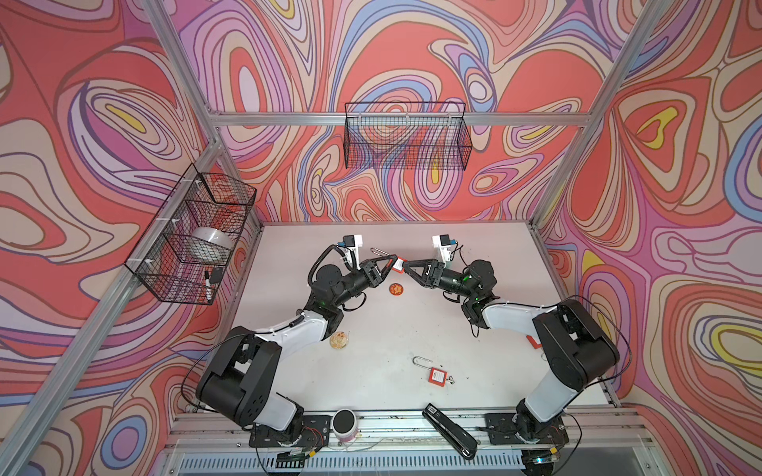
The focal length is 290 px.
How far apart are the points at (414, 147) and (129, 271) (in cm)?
87.1
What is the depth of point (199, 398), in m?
0.449
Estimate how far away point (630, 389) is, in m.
0.800
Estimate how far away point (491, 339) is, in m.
0.912
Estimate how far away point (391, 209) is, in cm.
124.1
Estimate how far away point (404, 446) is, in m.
0.729
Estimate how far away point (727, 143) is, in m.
0.572
